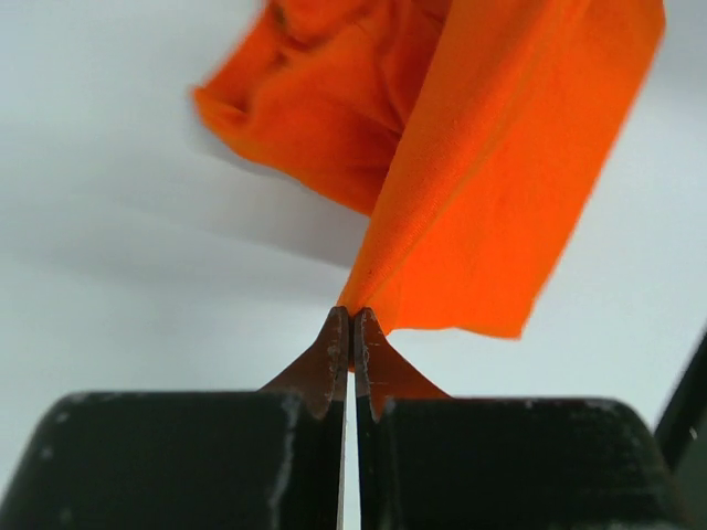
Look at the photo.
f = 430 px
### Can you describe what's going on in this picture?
A dark two-fingered gripper is pinching the corner of a piece of bright orange fabric. The fabric is partly bunched up and partly hanging smooth, above a plain white surface.

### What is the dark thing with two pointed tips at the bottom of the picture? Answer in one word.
Gripper

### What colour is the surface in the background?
The surface is white.

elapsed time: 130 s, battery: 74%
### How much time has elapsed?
The elapsed time is 130 s.

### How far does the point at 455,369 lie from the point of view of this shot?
0.290 meters

